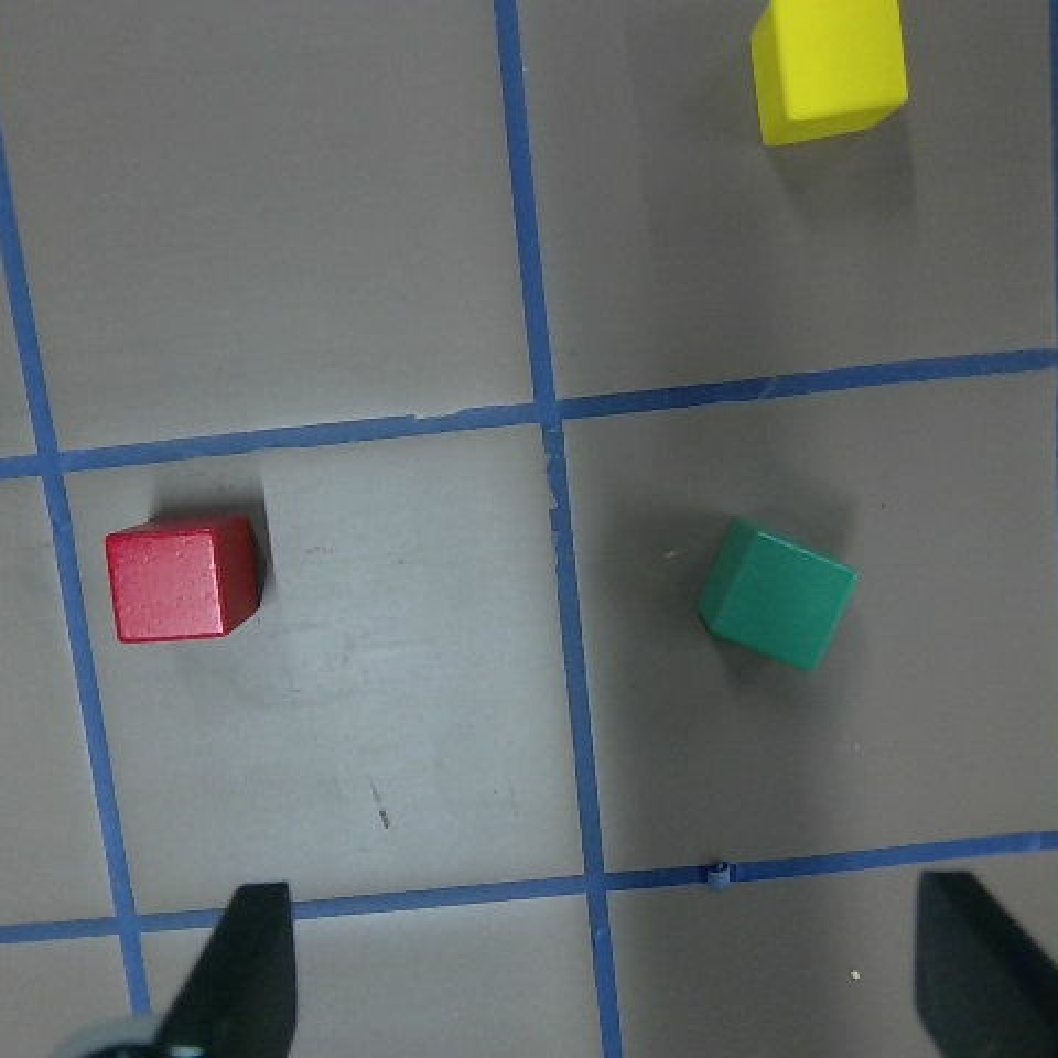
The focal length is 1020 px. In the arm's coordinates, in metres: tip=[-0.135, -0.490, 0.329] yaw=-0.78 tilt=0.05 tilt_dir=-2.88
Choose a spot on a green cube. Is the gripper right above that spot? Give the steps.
Green cube: at (772, 600)
Where the gripper would land: (560, 550)
Offset right in the image ≈ 0.091 m
Offset up in the image ≈ -0.014 m
Image right, in the arm's axes = (cos(yaw), sin(yaw)) = (cos(-0.78), sin(-0.78)) = (0.711, -0.703)
Image up, in the arm's axes = (-sin(yaw), cos(yaw)) = (0.703, 0.711)
Move = offset right × image right + offset up × image up = 0.091 × (0.711, -0.703) + (-0.014) × (0.703, 0.711) = (0.055, -0.074) m
Target = tip + move = (-0.135, -0.490) + (0.055, -0.074) = (-0.080, -0.564) m
Length of the move = √(0.055² + (-0.074)²) = 0.092 m
Lined up (within 0.02 m)? 0.092 ≥ 0.02, so no
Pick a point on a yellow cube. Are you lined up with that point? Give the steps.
Yellow cube: at (827, 56)
Where the gripper would land: (560, 550)
Offset right in the image ≈ 0.106 m
Offset up in the image ≈ 0.209 m
Image right, in the arm's axes = (cos(yaw), sin(yaw)) = (cos(-0.78), sin(-0.78)) = (0.711, -0.703)
Image up, in the arm's axes = (-sin(yaw), cos(yaw)) = (0.703, 0.711)
Move = offset right × image right + offset up × image up = 0.106 × (0.711, -0.703) + 0.209 × (0.703, 0.711) = (0.222, 0.074) m
Target = tip + move = (-0.135, -0.490) + (0.222, 0.074) = (0.087, -0.416) m
Length of the move = √(0.222² + 0.074²) = 0.234 m
Lined up (within 0.02 m)? 0.234 ≥ 0.02, so no
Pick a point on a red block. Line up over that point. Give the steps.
Red block: at (181, 574)
Where the gripper would land: (560, 550)
Offset right in the image ≈ -0.165 m
Offset up in the image ≈ -0.002 m
Image right, in the arm's axes = (cos(yaw), sin(yaw)) = (cos(-0.78), sin(-0.78)) = (0.711, -0.703)
Image up, in the arm's axes = (-sin(yaw), cos(yaw)) = (0.703, 0.711)
Move = offset right × image right + offset up × image up = -0.165 × (0.711, -0.703) + (-0.002) × (0.703, 0.711) = (-0.119, 0.115) m
Target = tip + move = (-0.135, -0.490) + (-0.119, 0.115) = (-0.254, -0.375) m
Length of the move = √((-0.119)² + 0.115²) = 0.165 m
Lined up before the move (within 0.02 m)? 0.165 ≥ 0.02, so no
